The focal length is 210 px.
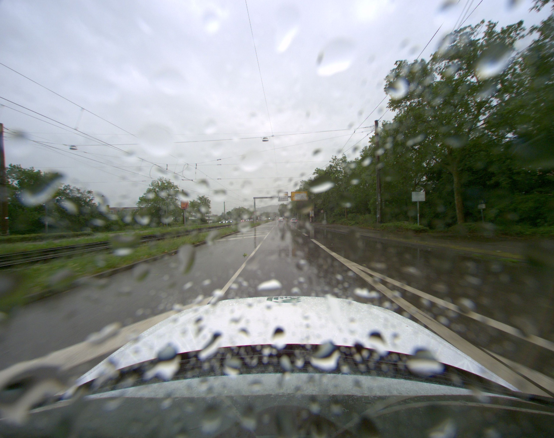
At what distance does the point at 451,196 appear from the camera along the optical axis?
22693mm

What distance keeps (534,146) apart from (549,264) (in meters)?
22.2

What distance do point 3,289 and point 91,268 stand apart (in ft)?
6.31

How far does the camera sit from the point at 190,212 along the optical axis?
70.1 m

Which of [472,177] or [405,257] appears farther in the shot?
[472,177]

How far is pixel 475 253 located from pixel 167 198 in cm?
6255

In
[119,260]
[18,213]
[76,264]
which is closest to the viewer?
[76,264]

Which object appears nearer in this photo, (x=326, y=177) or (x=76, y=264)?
(x=76, y=264)

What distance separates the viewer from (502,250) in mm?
8637

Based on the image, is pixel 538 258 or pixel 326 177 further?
pixel 326 177

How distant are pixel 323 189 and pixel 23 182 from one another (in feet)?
177

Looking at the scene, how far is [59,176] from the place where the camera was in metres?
39.0

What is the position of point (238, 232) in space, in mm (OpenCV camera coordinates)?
(-4469, 1571, 22009)

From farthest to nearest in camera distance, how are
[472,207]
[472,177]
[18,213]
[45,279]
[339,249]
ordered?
[18,213] > [472,177] > [472,207] > [339,249] > [45,279]

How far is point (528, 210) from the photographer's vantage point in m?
13.4

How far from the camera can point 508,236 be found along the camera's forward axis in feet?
45.3

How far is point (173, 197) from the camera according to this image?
2259 inches

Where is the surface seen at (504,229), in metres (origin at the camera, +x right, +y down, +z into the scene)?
(15.16, 0.79, 14.03)

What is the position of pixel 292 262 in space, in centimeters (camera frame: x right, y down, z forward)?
(264, 963, 4557)

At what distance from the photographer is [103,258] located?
6.55m

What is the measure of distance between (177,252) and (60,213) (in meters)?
41.1

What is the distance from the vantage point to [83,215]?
41907 millimetres

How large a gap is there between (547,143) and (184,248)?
28126 mm
